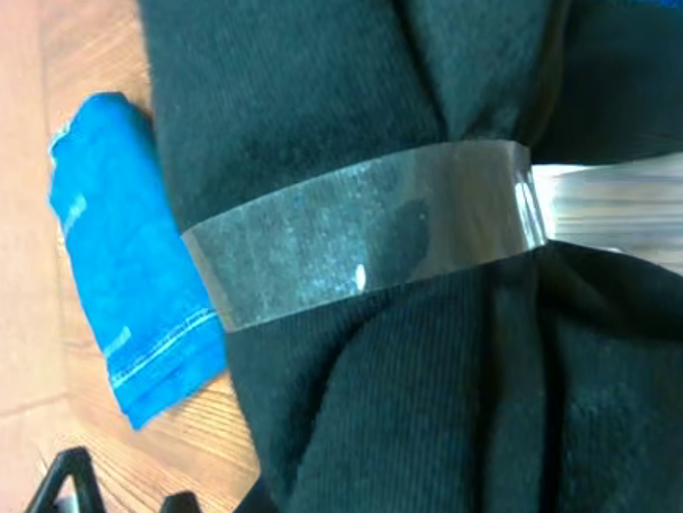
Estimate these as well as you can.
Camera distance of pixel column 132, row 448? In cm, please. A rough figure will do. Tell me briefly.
In camera coordinates, pixel column 132, row 448 has a depth of 64 cm.
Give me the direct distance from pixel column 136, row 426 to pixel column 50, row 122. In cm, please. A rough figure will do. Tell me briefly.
The estimated distance from pixel column 50, row 122 to pixel column 136, row 426 is 47 cm.
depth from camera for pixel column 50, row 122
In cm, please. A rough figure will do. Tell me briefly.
Seen from the camera, pixel column 50, row 122 lies at a depth of 75 cm.
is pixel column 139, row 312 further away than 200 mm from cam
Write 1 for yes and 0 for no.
1
